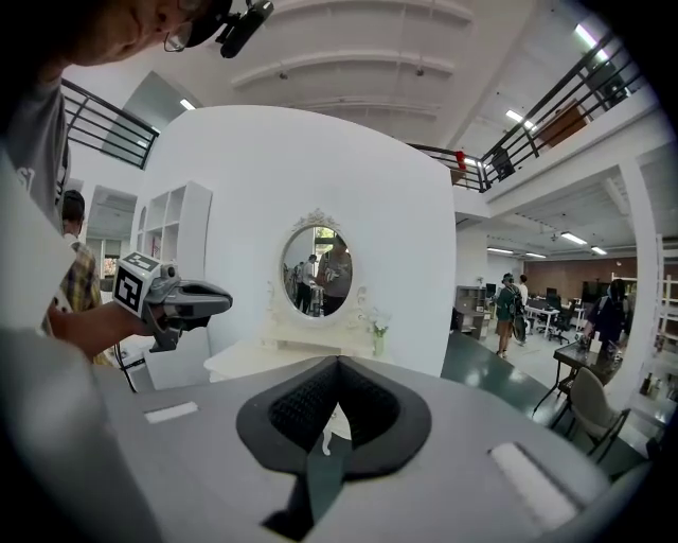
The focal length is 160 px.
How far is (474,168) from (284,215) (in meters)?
4.022

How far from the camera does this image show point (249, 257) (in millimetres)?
1022

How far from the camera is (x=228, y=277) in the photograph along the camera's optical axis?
1.050 m

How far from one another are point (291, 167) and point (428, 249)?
1079 mm

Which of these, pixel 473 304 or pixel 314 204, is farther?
pixel 473 304

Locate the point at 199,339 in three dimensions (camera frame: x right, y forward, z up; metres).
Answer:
(-1.161, 1.010, -0.556)

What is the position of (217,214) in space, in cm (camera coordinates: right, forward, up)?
(-97.3, 104.8, 46.3)

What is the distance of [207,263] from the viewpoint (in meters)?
1.072

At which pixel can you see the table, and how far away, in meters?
(265, 356), 0.795 meters

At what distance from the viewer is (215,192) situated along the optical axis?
3.429 ft

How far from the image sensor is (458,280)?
3.606 meters

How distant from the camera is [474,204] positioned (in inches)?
94.39

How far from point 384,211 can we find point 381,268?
359 mm

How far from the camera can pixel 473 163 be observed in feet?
8.308

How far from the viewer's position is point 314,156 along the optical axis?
3.140 ft

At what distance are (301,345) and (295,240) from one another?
669mm

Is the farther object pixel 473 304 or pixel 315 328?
pixel 473 304
